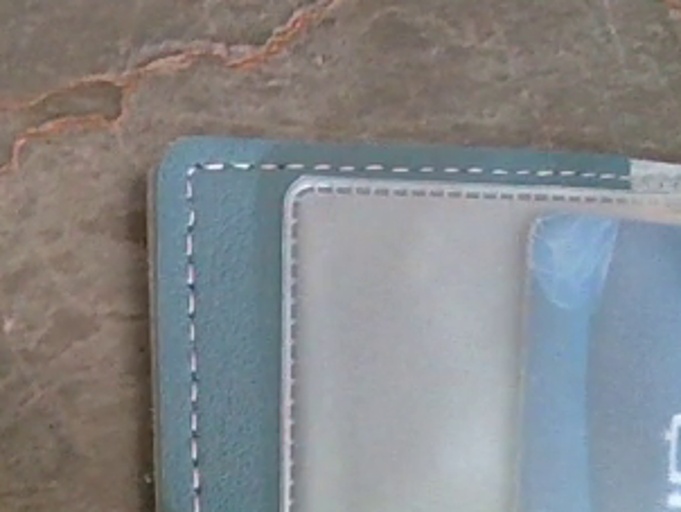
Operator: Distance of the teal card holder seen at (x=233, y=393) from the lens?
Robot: Approx. 93 millimetres.
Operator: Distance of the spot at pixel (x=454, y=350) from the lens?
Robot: Approx. 103 millimetres.
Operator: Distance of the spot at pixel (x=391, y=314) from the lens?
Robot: Approx. 101 millimetres.
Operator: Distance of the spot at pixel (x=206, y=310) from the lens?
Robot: Approx. 94 millimetres.
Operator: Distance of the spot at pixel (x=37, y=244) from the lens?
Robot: Approx. 89 millimetres.
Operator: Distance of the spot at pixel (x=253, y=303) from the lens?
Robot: Approx. 96 millimetres.
